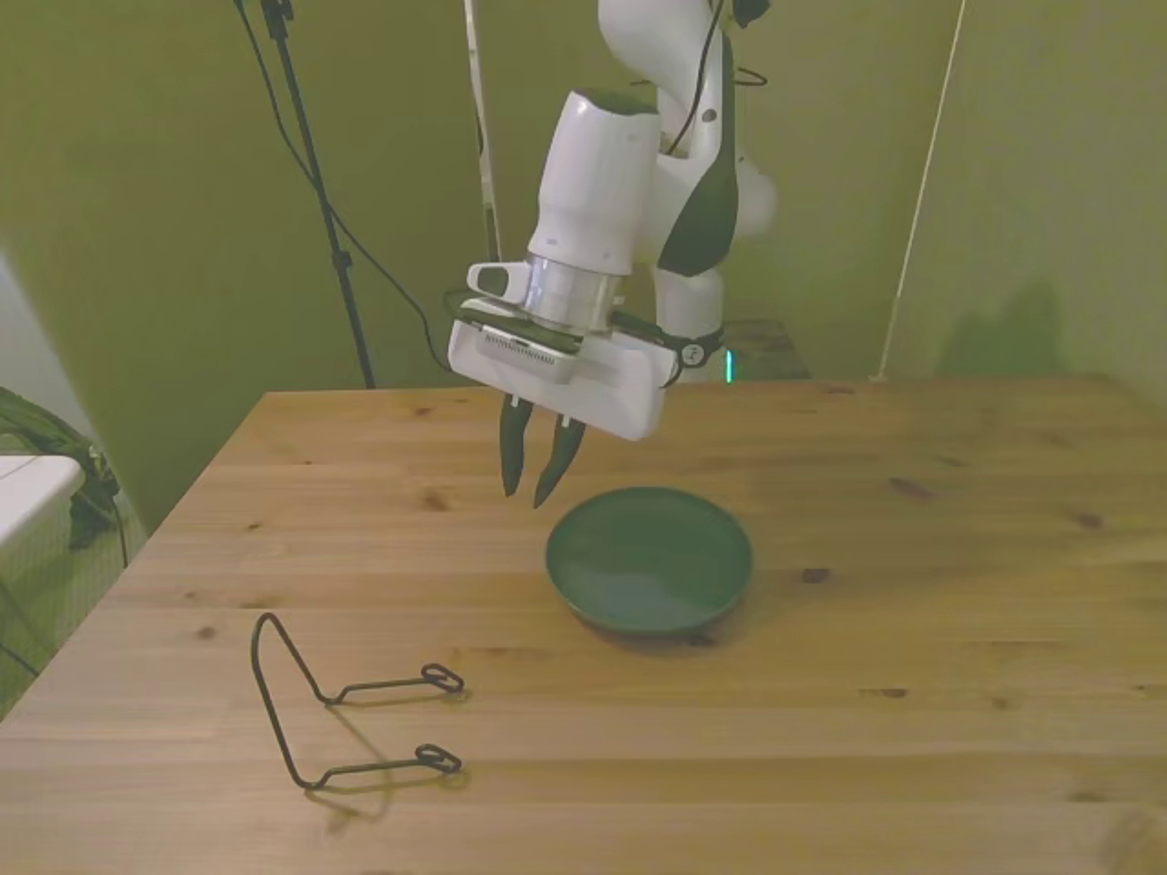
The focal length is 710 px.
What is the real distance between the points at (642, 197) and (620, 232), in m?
0.030
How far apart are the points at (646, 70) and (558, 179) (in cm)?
26.3
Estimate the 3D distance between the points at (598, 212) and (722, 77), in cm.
24.3
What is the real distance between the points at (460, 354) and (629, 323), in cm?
15.9
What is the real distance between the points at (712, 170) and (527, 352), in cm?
22.5
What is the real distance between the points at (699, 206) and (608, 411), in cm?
19.0
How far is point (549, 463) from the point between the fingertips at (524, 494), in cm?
5.1
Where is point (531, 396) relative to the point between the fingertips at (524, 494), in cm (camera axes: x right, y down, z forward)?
1.0, -8.8, -4.7
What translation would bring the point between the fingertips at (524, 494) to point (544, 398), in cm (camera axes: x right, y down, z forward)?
2.1, -8.6, -5.3
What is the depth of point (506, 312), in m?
0.586
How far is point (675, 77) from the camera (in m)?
0.687
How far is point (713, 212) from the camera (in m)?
0.595
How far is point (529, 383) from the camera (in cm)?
60.4
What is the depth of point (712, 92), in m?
0.649
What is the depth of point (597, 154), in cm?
51.0
